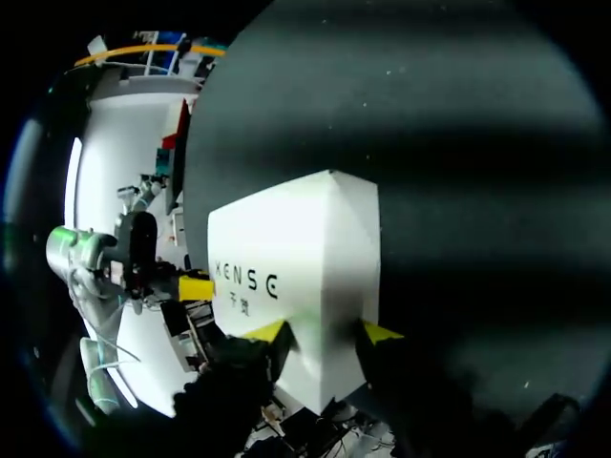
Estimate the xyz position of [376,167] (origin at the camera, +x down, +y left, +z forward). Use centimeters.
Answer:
(-4.7, -3.6, 11.3)

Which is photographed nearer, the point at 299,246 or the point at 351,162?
the point at 299,246

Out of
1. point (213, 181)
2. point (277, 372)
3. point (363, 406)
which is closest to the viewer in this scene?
point (277, 372)

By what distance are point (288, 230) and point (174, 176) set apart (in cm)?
132.4

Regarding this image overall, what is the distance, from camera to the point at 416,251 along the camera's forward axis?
10.3cm

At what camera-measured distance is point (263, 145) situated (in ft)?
0.64

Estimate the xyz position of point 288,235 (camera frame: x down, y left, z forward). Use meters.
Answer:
(-0.004, 0.015, 0.101)

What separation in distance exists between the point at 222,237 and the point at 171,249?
3.04 meters

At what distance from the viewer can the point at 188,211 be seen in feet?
1.82

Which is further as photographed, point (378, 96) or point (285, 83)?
point (285, 83)

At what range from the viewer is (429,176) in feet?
0.30

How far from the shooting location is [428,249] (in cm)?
9.8

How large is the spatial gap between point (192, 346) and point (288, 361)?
10.550 ft

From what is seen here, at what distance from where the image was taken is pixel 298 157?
0.524 ft

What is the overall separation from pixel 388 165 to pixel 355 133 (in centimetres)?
3.4

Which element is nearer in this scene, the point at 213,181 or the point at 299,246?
the point at 299,246

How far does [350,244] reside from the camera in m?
0.09

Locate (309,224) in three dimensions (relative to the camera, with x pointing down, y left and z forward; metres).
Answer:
(-0.009, 0.004, 0.091)

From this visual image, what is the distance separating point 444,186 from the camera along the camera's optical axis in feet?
0.28

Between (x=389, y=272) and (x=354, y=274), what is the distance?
3.3 cm

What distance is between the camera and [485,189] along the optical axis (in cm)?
7.1

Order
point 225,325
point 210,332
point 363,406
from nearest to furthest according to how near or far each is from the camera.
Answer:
point 363,406
point 225,325
point 210,332

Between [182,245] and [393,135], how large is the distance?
281.2cm
